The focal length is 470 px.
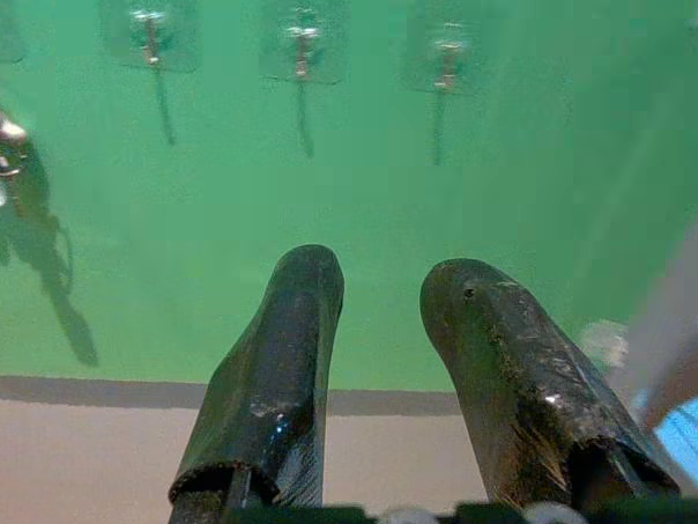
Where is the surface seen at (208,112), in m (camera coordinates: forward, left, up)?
(0.295, 0.089, 0.094)

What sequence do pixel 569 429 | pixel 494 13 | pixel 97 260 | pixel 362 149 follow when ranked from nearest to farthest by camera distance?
pixel 569 429
pixel 494 13
pixel 362 149
pixel 97 260

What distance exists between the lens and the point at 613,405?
0.200 ft

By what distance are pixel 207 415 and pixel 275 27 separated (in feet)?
0.847

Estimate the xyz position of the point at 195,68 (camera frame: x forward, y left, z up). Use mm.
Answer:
(279, 92, 115)

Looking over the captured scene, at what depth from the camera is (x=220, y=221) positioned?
342 mm

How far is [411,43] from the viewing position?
275mm

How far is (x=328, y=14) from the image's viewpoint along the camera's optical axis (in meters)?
0.265

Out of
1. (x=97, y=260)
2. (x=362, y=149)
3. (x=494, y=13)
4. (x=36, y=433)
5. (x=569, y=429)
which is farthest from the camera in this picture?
(x=36, y=433)

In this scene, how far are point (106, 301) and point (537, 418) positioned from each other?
390 millimetres

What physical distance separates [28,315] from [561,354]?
438mm

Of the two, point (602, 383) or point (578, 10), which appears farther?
point (578, 10)

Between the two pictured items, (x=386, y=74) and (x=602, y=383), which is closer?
(x=602, y=383)

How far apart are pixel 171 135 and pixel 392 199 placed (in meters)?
0.154

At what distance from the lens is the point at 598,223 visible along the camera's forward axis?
1.166ft

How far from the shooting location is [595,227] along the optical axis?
358mm

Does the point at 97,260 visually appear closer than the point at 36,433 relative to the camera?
Yes

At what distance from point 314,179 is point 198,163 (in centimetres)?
7.9

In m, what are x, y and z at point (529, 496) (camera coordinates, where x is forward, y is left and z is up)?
(0.065, -0.025, -0.032)

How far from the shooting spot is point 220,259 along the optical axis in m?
0.361

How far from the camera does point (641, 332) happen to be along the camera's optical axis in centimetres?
43.3

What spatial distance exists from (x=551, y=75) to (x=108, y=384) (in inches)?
18.25

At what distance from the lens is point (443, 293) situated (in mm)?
91
